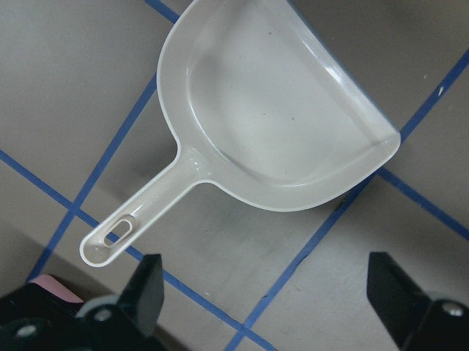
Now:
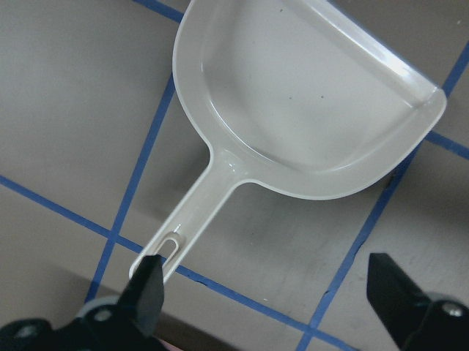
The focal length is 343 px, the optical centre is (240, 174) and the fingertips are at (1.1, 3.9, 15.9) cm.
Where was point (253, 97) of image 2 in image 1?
[230, 106]
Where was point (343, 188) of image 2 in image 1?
[296, 203]
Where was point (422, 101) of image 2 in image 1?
[380, 140]
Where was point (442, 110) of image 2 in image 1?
[395, 151]
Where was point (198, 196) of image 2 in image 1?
[161, 186]
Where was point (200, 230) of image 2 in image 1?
[155, 218]
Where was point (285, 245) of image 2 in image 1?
[235, 246]
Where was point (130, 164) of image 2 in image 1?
[104, 143]
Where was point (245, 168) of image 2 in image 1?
[209, 169]
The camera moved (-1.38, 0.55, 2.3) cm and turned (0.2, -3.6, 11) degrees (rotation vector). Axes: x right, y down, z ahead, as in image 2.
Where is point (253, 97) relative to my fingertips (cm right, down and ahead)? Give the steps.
In image 1: (230, 106)
Lens distortion: small, but there's too little parallax to triangulate reliably
Depth by eye ≈ 33.4 cm
Right of the camera = (x - centre x) * depth / focal length = (253 - 240) * 33.4 / 343 = 1.3 cm
Down from the camera = (y - centre y) * depth / focal length = (97 - 174) * 33.4 / 343 = -7.5 cm
From the fingertips = (right, down, depth) - fingertips = (1.3, -7.5, 33.4) - (1.1, 3.9, 15.9) = (0.2, -11.4, 17.5) cm
Would closing now pinch that exact spot? no
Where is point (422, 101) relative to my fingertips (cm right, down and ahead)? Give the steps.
In image 1: (380, 140)
Lens distortion: small
With the camera's turn undone = (380, 140) rotated by (-0.2, 3.6, -11) degrees = (396, 111)
Shift in x = 396 - 422 = -26 px
Pixels from centre = 396 - 240 = 156 px
Depth = (focal length * move right - pixels from centre * move ahead) / shift = (343 * (-1.38) - 156 * 2.3) / (-26) = (-473.34 - 358.8) / (-26) = -832.14 / (-26) = 32.0 cm
Right of the camera = (x - centre x) * depth / focal length = (422 - 240) * 32.0 / 343 = 17.0 cm
Down from the camera = (y - centre y) * depth / focal length = (101 - 174) * 32.0 / 343 = -6.8 cm
From the fingertips = (right, down, depth) - fingertips = (17.0, -6.8, 32.0) - (1.1, 3.9, 15.9) = (15.9, -10.7, 16.1) cm
Would closing now pinch that exact spot? no
